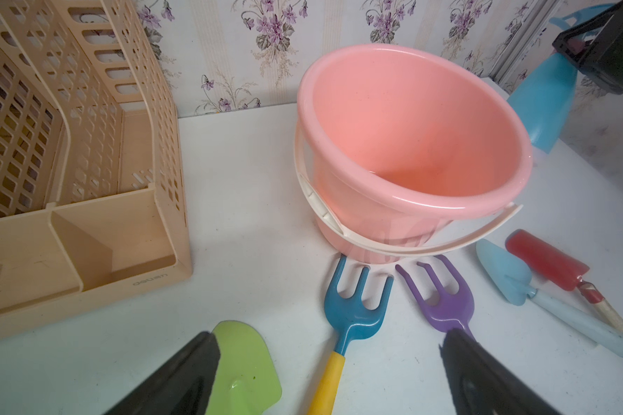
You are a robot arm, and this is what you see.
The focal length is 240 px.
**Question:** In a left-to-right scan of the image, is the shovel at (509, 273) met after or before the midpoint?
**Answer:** after

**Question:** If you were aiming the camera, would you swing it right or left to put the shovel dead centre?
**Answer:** right

